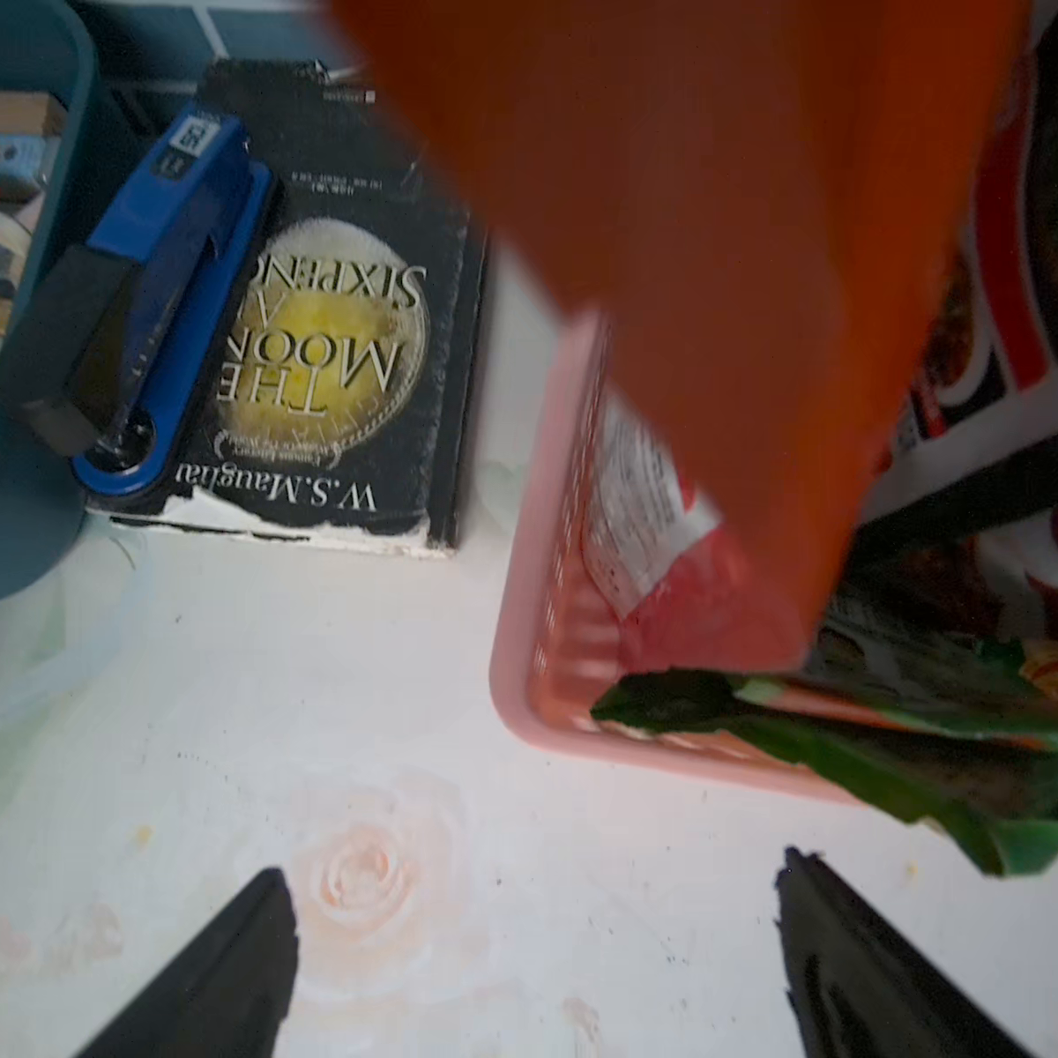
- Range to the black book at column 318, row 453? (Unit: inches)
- About 9.8in.
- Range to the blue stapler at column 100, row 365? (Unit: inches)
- About 8.0in.
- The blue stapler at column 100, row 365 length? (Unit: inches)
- About 5.6in.
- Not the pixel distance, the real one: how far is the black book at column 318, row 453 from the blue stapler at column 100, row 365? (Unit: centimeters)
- About 7.7cm.
